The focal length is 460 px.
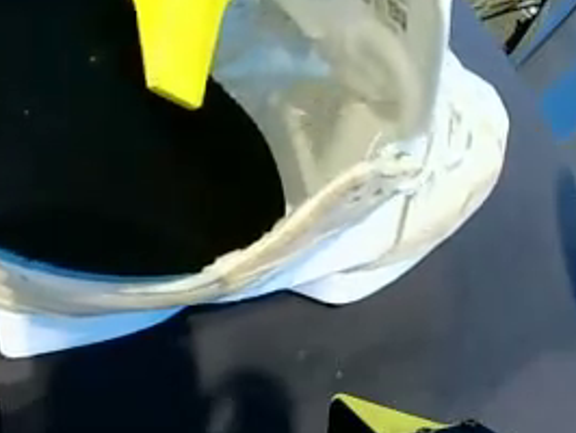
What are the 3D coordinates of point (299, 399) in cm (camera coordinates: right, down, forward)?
(0.9, 8.3, 20.0)

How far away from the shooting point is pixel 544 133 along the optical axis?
344mm

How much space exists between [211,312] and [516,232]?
214 mm

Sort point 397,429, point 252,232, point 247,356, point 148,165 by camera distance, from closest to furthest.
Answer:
1. point 397,429
2. point 148,165
3. point 252,232
4. point 247,356

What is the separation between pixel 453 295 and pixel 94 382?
0.639 ft

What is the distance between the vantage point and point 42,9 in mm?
89

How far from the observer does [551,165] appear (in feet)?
1.086

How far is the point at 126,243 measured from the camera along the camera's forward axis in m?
0.097

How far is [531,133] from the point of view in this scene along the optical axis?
0.336 metres

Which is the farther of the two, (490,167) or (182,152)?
(490,167)

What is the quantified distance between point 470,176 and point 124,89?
0.532ft

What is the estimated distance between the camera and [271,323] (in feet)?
0.683

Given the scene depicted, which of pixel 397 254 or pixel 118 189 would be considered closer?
pixel 118 189

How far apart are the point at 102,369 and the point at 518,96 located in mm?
368

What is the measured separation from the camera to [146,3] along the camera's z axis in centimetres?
11.3

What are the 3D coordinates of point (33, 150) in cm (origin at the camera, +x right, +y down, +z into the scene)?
(-5.0, -1.4, 8.1)

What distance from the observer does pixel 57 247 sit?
81mm

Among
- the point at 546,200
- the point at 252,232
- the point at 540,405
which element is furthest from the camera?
the point at 546,200

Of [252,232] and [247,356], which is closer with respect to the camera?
[252,232]

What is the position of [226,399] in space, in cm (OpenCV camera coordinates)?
(-2.4, 8.0, 18.8)

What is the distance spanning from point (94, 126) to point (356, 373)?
0.560 ft

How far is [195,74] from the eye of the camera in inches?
4.76
